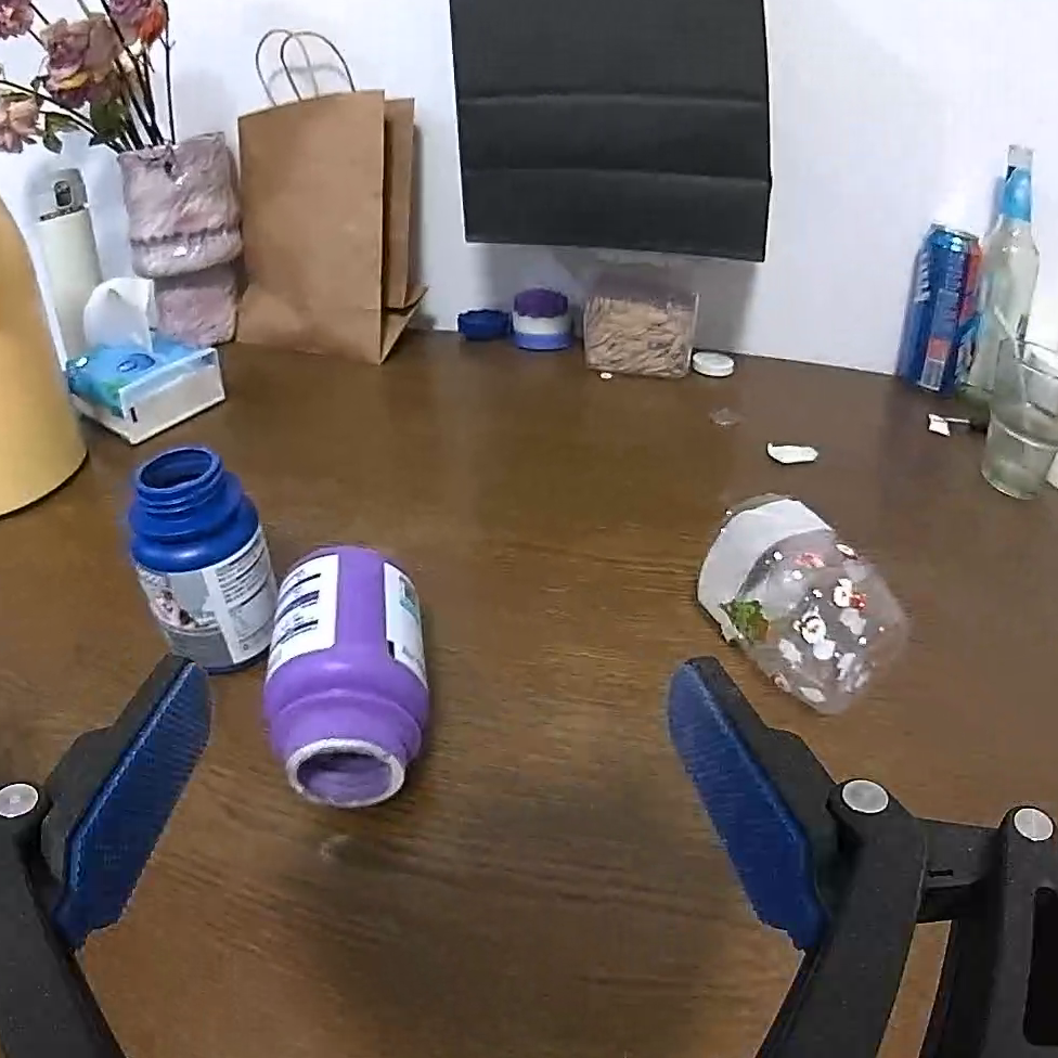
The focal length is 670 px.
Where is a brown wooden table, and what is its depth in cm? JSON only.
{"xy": [556, 882], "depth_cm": 20.4}
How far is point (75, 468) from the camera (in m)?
0.48
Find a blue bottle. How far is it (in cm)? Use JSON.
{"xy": [203, 555], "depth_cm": 26.9}
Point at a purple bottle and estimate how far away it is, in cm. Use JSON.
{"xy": [348, 674], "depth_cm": 22.4}
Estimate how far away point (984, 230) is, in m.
0.46
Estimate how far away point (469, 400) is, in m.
0.55
